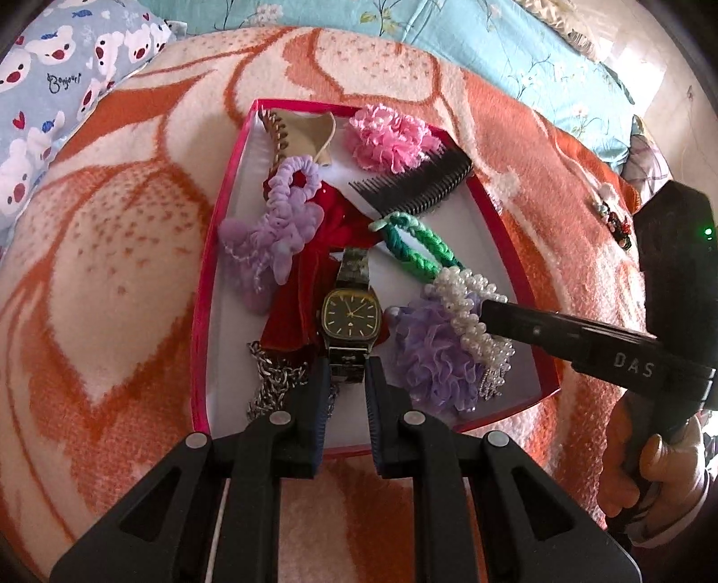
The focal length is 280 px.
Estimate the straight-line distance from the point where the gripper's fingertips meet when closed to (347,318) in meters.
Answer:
0.02

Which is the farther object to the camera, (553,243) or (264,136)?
(553,243)

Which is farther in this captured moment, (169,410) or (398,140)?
(398,140)

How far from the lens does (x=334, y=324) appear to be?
0.413ft

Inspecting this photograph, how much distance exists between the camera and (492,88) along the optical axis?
1.147ft

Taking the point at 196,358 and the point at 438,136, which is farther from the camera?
the point at 438,136

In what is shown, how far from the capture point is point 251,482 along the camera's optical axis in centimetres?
5.1

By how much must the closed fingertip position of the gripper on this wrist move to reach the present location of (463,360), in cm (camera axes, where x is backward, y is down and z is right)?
(-0.1, 0.0, 6.2)

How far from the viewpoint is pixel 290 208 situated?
122 millimetres

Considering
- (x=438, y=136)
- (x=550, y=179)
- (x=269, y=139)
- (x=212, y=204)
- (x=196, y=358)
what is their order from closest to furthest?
(x=196, y=358), (x=212, y=204), (x=269, y=139), (x=438, y=136), (x=550, y=179)

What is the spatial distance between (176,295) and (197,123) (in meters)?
0.20

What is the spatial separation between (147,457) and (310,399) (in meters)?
0.09

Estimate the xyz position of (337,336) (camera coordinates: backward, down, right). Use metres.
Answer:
(-0.123, 0.019, -0.004)

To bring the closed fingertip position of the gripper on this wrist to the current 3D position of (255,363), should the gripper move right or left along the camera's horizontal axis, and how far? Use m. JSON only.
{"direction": "left", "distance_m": 0.044}

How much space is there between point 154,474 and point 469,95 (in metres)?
0.55

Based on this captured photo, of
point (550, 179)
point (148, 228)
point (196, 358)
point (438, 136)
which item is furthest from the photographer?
point (550, 179)

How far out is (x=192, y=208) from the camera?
16.9 centimetres

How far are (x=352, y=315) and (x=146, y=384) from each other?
0.373 ft

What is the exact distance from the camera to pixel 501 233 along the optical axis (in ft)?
0.66

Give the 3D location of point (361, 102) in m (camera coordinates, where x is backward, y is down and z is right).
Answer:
(-0.285, -0.237, 0.020)

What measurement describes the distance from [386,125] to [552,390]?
0.834 ft

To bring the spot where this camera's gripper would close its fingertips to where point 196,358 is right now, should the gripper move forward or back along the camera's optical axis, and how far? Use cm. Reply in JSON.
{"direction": "back", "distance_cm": 2.3}

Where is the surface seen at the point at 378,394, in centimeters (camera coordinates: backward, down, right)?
(-9.1, 3.5, 1.1)

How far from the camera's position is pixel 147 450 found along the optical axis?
3.57 inches

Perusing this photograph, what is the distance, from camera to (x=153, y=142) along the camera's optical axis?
194 millimetres

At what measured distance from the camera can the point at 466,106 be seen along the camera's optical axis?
35.1 centimetres

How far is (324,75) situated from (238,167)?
231 mm
